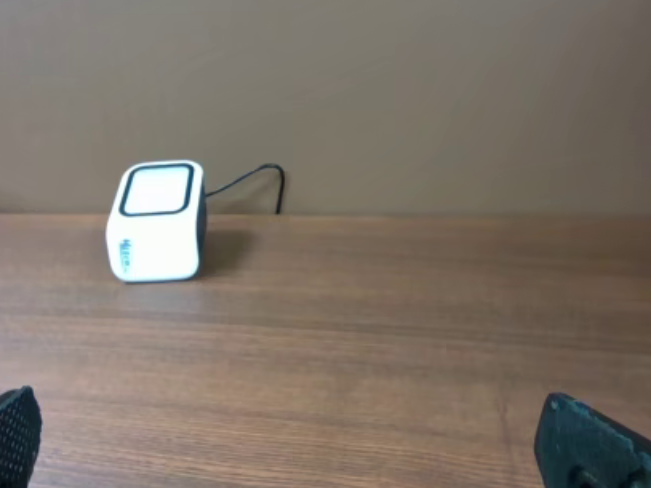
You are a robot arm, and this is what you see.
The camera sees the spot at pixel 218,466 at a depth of 31.1 cm.
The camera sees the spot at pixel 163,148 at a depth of 62.2 cm.
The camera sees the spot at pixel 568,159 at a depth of 57.9 cm.
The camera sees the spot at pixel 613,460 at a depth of 7.7 cm.
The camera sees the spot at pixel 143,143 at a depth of 62.1 cm.
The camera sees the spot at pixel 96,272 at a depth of 52.8 cm.
